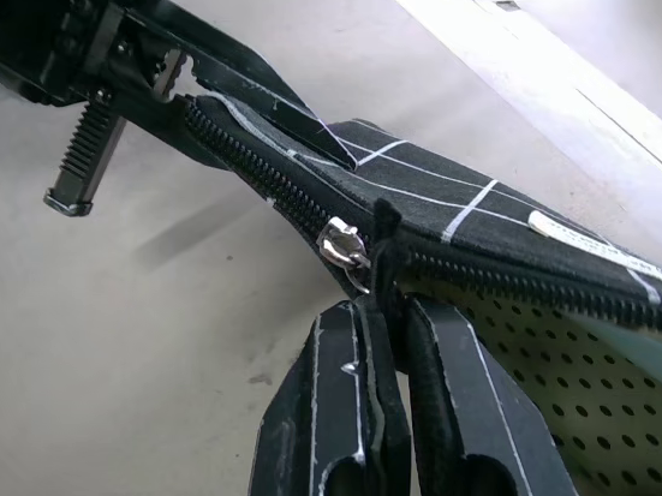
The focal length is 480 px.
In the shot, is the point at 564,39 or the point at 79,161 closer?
the point at 79,161

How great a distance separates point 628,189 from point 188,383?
0.634 feet

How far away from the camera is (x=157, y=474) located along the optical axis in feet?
0.498

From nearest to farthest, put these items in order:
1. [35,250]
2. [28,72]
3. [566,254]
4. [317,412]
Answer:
[317,412]
[566,254]
[28,72]
[35,250]

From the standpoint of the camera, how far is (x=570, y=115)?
0.219m

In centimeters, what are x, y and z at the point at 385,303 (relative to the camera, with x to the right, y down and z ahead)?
(1.0, 1.0, 8.8)

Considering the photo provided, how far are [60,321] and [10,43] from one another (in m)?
0.098

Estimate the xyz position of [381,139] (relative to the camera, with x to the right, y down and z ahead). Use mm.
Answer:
(17, -36, 162)

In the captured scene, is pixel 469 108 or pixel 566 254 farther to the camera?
pixel 469 108

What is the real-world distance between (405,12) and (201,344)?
20.4cm

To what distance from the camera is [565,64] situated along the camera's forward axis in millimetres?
235

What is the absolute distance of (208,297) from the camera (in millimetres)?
183

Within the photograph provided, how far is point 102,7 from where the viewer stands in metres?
0.135

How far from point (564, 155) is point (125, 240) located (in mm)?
191

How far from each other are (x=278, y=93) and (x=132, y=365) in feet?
0.362

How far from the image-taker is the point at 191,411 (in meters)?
0.162

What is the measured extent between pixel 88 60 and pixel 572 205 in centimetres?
18.4

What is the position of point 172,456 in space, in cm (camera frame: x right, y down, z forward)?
(-5.2, 6.9, 15.5)

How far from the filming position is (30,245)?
0.195 metres

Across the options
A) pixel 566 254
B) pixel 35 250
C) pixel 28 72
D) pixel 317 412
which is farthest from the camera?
pixel 35 250

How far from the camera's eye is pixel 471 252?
8.8 cm

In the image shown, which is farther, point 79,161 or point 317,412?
point 79,161

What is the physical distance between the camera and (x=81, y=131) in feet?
0.487
